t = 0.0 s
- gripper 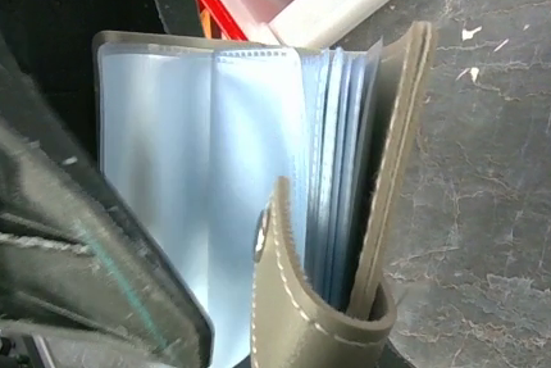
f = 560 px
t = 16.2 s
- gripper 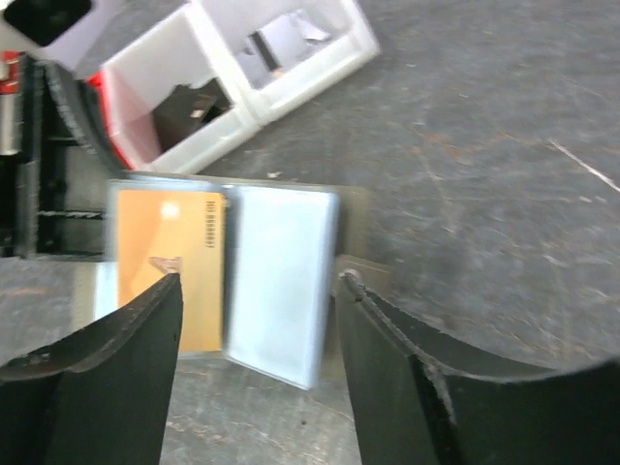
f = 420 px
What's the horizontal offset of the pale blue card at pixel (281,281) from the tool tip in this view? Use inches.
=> 0.4 in right.
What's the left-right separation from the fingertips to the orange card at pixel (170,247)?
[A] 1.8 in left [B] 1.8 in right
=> A
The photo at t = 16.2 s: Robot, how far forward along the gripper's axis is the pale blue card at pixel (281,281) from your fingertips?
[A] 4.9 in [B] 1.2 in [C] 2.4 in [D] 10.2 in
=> B
